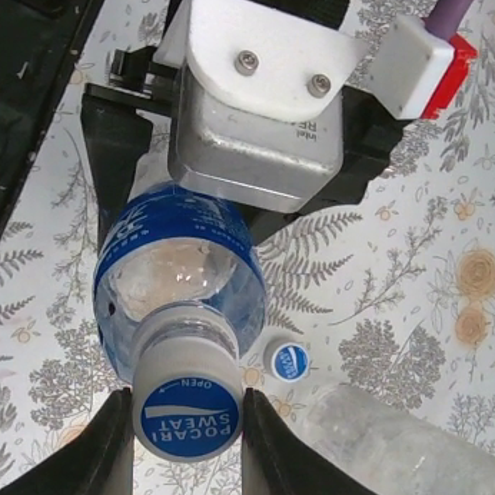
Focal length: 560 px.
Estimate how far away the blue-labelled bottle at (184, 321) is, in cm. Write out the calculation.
Real span ≈ 5.7 cm
Edge pixels: (97, 321), (262, 321)
Span in pixels = 262 − 97 = 165 px
Distance from the camera = focal length × real span / span in pixels = 560 × 5.7 / 165 = 19.3 cm
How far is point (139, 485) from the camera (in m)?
0.403
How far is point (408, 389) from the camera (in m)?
0.437
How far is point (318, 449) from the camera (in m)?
0.424
